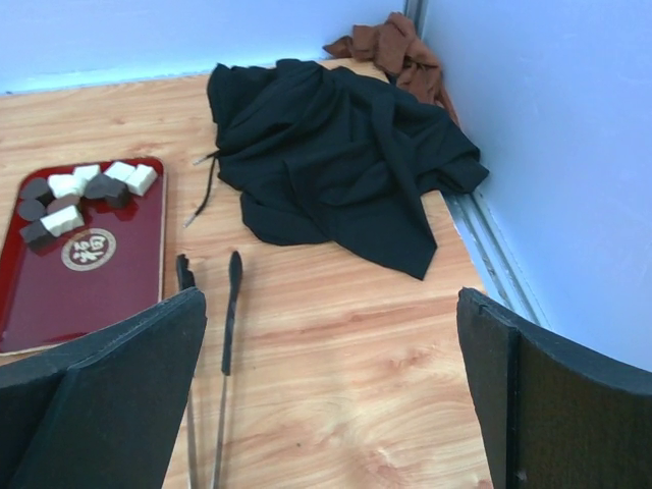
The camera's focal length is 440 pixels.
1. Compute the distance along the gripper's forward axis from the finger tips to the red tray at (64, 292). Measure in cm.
17.0
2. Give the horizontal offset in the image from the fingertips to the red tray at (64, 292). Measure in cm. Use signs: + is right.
-28.9
